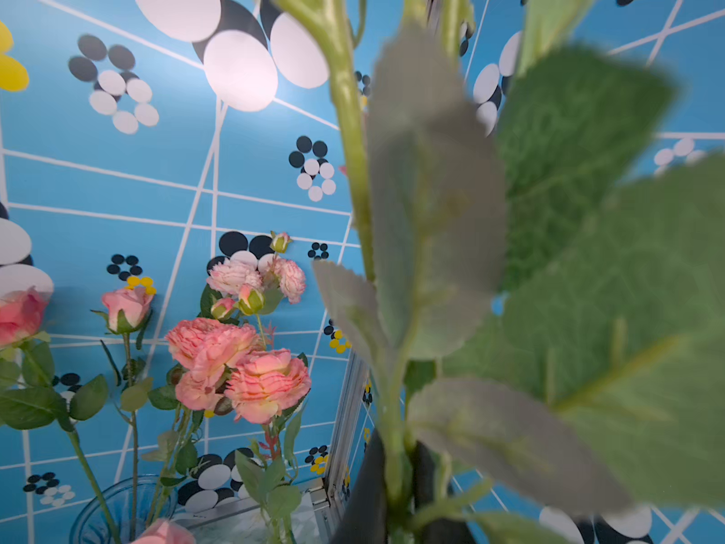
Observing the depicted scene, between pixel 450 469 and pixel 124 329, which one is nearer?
pixel 450 469

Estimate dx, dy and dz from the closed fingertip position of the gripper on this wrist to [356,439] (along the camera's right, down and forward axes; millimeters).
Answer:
(-19, 307, 610)

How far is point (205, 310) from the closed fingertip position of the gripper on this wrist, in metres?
0.419

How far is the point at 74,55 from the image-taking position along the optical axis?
0.373 metres

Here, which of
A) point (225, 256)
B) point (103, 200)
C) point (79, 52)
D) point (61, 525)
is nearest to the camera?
point (79, 52)

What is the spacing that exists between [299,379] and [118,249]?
13.20 inches

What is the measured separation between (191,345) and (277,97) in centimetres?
34.3

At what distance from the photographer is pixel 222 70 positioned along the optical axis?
16.79 inches

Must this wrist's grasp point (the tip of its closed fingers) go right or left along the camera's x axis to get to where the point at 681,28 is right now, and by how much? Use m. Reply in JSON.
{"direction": "right", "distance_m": 0.236}

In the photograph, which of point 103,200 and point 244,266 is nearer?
point 103,200

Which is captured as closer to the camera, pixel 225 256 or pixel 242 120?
pixel 242 120

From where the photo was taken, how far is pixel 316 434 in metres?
0.726

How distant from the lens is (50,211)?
1.362 feet

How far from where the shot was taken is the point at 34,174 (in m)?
0.397

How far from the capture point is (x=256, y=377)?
0.987 feet

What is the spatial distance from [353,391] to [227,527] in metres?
0.330

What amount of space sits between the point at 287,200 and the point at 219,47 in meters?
0.205

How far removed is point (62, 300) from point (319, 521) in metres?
0.593

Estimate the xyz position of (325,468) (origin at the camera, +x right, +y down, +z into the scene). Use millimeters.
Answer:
(-88, 455, 775)

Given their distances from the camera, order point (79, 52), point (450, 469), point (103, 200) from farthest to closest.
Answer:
1. point (103, 200)
2. point (79, 52)
3. point (450, 469)

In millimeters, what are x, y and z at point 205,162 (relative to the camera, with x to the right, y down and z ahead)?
(-223, -148, 456)

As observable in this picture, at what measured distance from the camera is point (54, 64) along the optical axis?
36.9 cm

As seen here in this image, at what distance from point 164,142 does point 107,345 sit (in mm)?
295

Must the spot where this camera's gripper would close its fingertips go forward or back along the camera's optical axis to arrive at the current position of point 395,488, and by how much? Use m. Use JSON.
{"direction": "back", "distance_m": 0.027}

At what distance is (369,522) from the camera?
6.1 cm

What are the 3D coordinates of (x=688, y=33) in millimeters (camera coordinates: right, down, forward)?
(248, -170, 204)

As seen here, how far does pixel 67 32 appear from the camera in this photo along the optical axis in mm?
365
